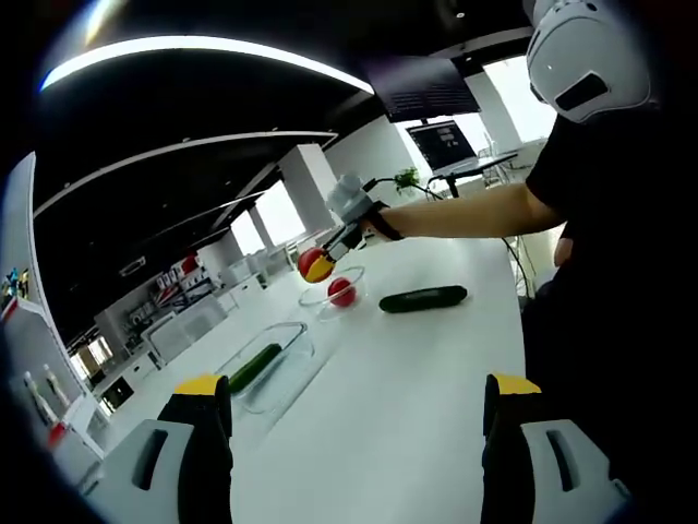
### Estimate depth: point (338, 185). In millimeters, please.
Somewhere near 383 millimetres.

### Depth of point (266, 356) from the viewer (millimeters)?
Estimated at 383 millimetres.

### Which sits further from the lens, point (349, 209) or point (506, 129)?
Point (506, 129) is further away.

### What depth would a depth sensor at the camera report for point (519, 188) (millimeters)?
317 millimetres from the camera.

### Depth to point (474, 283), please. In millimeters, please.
Close to 362 millimetres.

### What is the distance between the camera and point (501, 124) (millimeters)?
Around 3129 millimetres.

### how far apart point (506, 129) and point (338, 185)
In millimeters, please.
Around 4664 millimetres.

